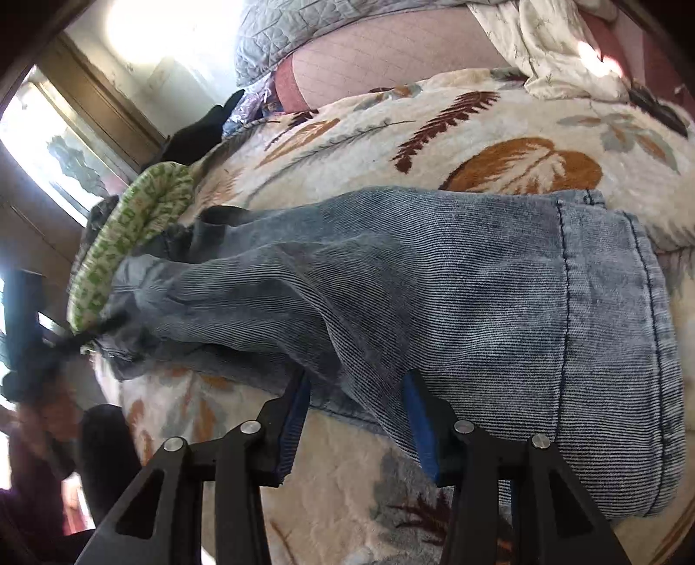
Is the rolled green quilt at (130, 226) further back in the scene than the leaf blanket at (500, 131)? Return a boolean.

True

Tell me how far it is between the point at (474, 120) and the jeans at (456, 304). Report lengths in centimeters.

That's roughly 24.9 cm.

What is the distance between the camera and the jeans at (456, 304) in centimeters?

Roughly 12.5 cm from the viewpoint.

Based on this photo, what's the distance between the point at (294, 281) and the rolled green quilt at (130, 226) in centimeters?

55.9 cm or so.

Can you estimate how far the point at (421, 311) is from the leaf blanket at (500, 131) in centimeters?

Approximately 22.9 cm.

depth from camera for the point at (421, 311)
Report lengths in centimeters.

13.2 cm from the camera.

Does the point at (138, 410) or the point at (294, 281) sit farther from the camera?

The point at (138, 410) sits farther back.

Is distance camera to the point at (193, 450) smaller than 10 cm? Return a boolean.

True

